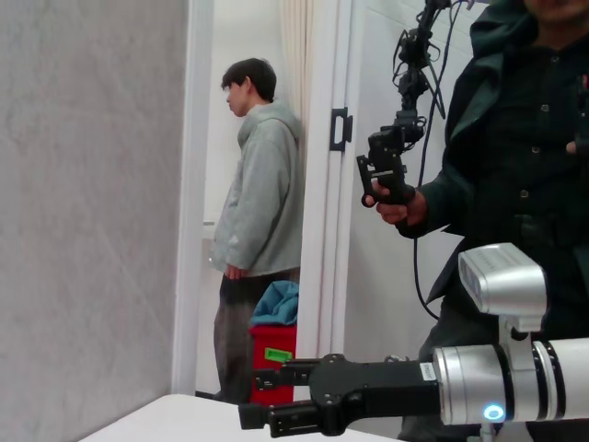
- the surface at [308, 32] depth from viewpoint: 104.1 in
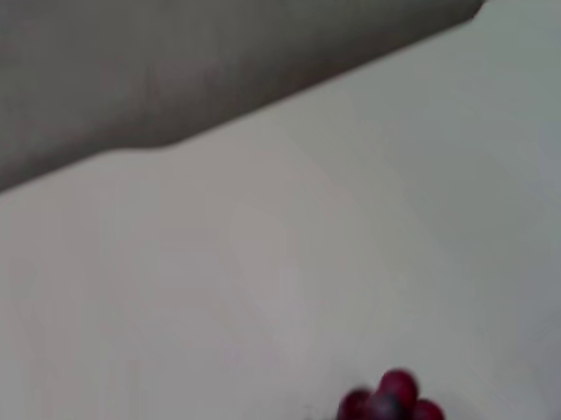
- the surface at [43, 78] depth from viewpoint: 19.3 in
